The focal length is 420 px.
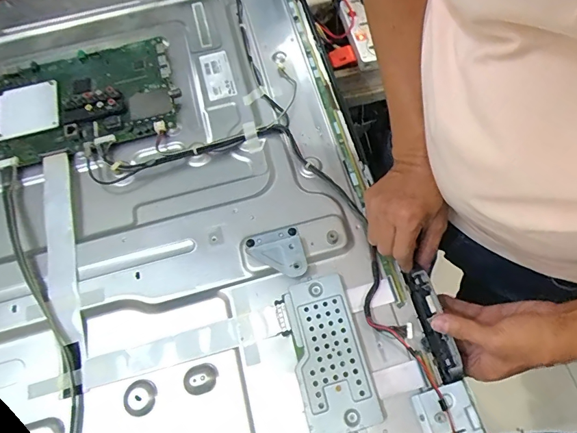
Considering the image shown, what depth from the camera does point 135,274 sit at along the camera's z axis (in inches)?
17.99

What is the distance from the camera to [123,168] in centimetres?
50.6

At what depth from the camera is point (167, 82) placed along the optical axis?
55.5cm

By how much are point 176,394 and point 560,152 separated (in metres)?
0.397

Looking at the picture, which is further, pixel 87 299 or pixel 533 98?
pixel 87 299

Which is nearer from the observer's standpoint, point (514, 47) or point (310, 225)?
point (514, 47)

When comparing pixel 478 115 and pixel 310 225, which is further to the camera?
pixel 310 225

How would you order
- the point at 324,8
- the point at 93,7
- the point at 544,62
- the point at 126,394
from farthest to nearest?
the point at 324,8 > the point at 93,7 > the point at 126,394 > the point at 544,62

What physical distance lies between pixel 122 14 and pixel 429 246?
53.7cm

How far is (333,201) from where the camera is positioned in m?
0.473

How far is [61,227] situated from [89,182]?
0.059 metres

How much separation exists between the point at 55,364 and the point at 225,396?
0.569 ft

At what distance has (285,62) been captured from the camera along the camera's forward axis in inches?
22.26

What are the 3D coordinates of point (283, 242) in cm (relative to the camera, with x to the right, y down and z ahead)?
(-0.5, 2.8, 44.6)

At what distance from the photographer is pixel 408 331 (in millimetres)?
411

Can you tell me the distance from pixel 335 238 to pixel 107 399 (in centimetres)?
27.6

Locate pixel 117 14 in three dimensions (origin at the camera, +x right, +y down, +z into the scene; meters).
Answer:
(-0.246, -0.293, 0.621)

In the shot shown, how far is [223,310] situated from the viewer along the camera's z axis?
1.440 ft

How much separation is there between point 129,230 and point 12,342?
0.514ft

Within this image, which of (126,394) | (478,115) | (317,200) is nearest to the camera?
(478,115)

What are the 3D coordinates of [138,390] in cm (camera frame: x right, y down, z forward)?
(-14.5, 16.9, 41.6)

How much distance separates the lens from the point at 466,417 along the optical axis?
0.368 meters

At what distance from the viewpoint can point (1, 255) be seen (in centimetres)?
48.3
